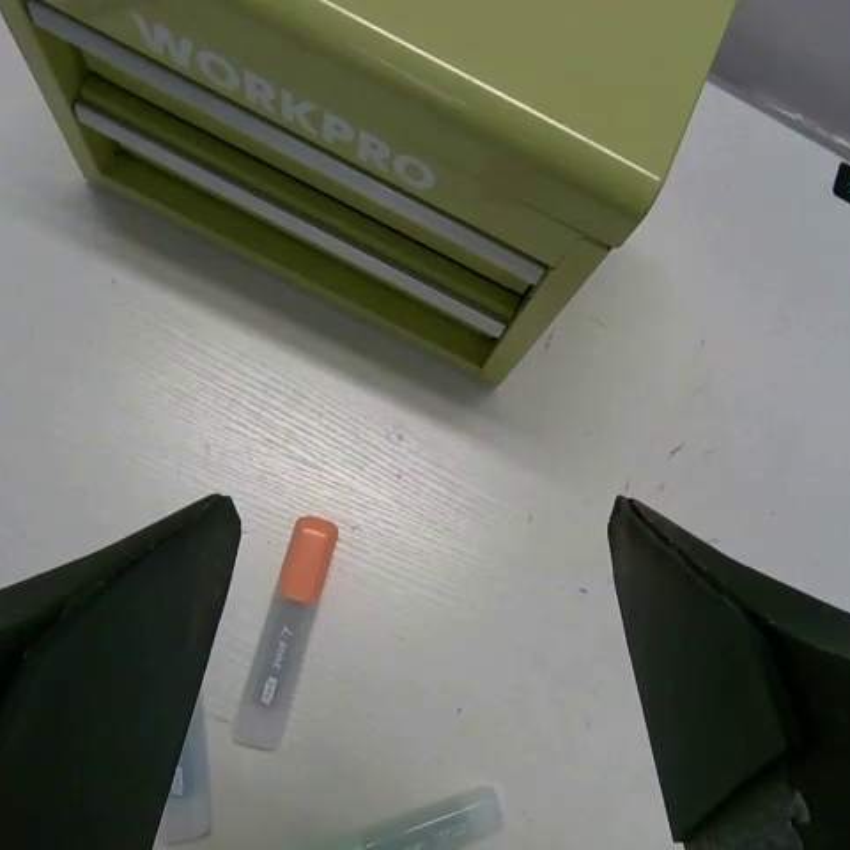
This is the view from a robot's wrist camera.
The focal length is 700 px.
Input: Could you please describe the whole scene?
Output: A green chest with drawers and the word WORKPRO on its front stands on a pale, slightly marked surface. A marker with an orange cap lies in front of it, and parts of other translucent pens are visible near the bottom edge. Two dark gripper fingers reach in from the left and right sides.
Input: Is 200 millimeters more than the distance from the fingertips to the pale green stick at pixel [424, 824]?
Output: Nope
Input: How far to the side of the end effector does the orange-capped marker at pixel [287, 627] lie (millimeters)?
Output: left 83
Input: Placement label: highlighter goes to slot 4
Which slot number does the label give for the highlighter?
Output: The label gives slot 4 for the highlighter.
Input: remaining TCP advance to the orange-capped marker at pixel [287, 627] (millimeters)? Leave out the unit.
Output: 73
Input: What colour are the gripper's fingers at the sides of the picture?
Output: Black or very dark.
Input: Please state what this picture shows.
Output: The picture shows a tool chest and several markers on a pale surface, viewed between the two fingers of a gripper.
